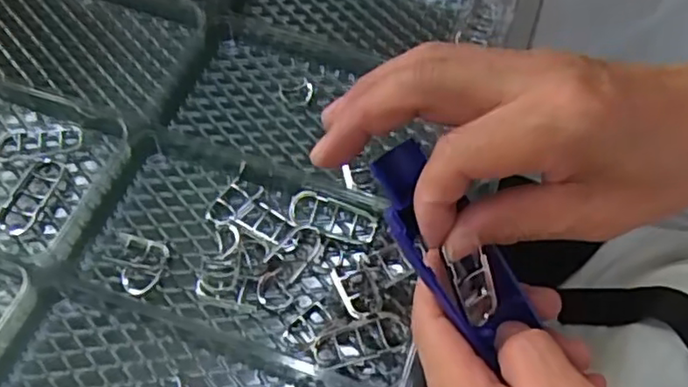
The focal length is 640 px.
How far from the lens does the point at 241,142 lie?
0.414m

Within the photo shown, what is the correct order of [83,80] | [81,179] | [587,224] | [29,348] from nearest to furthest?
[587,224] < [29,348] < [81,179] < [83,80]

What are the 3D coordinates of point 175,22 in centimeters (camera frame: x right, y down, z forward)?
(-12.3, -12.5, 46.4)

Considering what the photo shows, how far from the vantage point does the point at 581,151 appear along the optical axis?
230 mm

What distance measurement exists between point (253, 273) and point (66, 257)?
110 mm

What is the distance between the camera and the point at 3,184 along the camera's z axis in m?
0.392

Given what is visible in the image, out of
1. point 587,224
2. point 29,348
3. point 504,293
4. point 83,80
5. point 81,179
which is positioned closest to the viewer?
point 587,224

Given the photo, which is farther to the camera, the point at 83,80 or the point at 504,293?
the point at 83,80

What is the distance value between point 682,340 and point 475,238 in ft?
0.515

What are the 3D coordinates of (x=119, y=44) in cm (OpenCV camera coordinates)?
(-16.1, -10.6, 45.7)

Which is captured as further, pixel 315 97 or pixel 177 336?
pixel 315 97

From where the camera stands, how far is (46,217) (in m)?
0.382

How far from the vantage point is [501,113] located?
0.783ft

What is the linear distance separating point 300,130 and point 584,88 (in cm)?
22.1

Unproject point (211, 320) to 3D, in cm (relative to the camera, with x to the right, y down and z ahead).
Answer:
(-7.3, 7.0, 35.3)

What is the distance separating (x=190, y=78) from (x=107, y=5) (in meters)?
0.094

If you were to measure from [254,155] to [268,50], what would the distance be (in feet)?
0.290

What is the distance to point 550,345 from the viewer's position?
0.250 metres

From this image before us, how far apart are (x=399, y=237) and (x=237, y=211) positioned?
5.76 inches

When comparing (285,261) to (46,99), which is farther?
(46,99)

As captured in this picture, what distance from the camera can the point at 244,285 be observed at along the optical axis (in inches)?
14.18

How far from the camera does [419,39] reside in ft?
1.516

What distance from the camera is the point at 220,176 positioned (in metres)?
0.397
